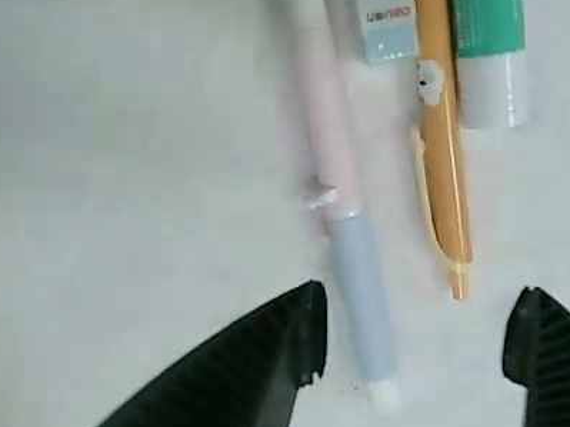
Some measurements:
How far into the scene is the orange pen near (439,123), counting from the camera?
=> Roughly 19 cm.
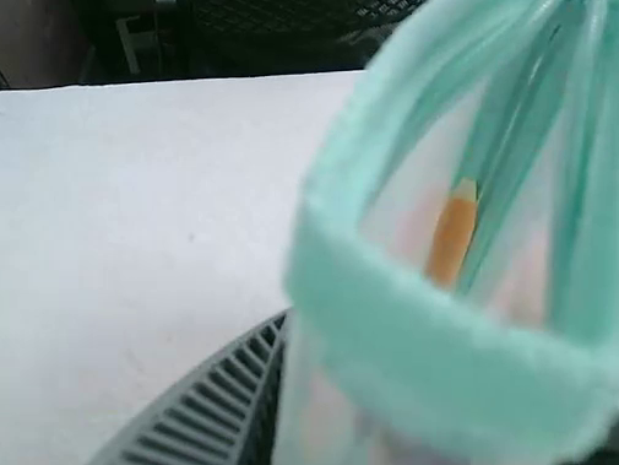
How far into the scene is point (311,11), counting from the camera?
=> Roughly 70 cm.
